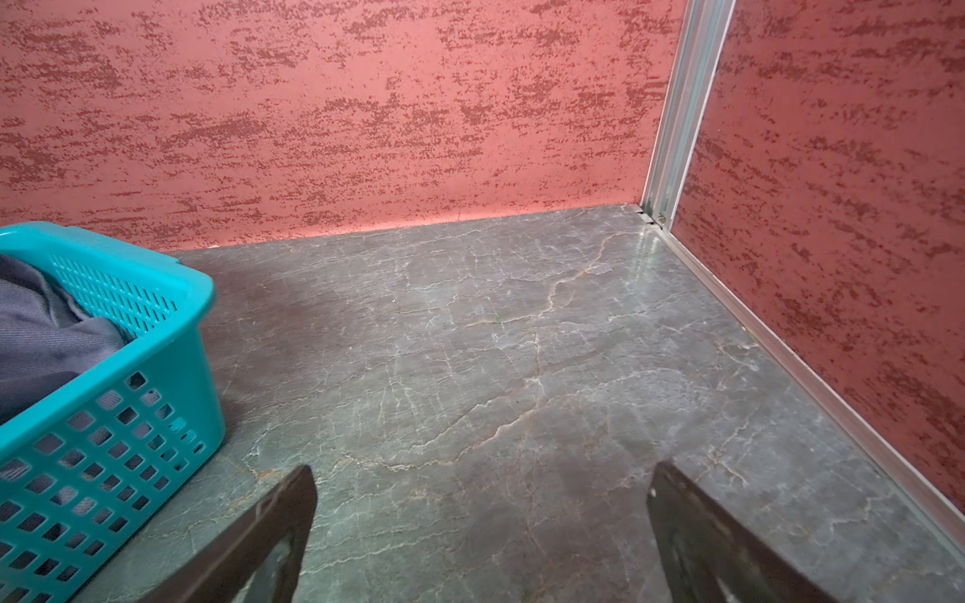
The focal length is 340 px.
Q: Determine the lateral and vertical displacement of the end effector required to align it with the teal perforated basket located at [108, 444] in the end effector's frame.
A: Left: 18.0 centimeters / down: 4.5 centimeters.
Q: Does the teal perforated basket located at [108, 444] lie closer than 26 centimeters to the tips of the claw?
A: Yep.
